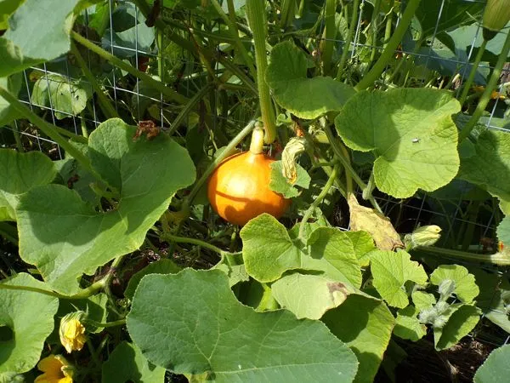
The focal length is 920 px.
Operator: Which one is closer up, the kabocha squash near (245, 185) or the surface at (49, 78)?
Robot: kabocha squash near (245, 185)
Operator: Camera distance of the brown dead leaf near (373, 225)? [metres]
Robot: 1.68
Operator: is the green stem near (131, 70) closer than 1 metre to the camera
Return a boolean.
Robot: False
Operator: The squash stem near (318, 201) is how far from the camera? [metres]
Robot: 1.69
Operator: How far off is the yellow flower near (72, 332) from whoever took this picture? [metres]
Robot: 1.64
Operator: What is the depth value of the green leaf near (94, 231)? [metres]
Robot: 1.62
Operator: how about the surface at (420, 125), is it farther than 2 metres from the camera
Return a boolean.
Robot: False
